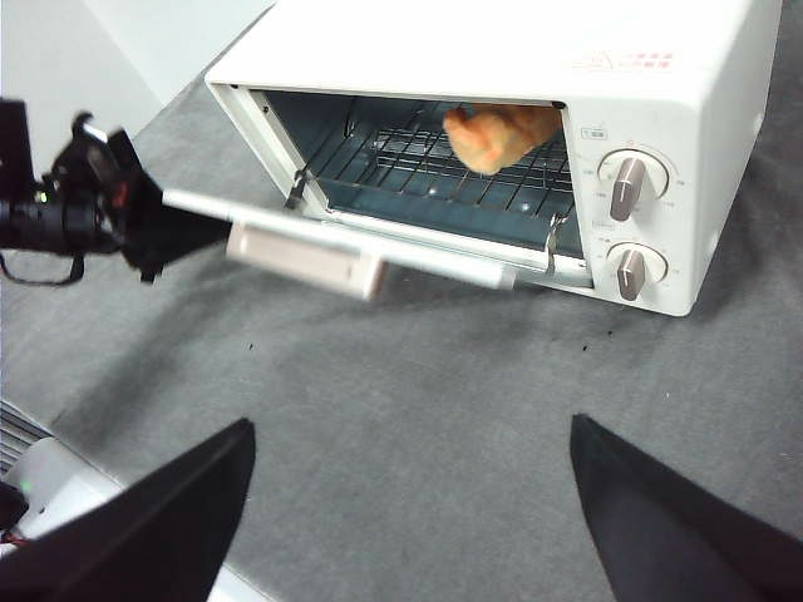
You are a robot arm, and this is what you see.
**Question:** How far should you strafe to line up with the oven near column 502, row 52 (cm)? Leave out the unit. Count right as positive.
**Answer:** 5.1

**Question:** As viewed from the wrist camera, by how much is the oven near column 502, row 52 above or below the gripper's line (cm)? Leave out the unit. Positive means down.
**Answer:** -8.7

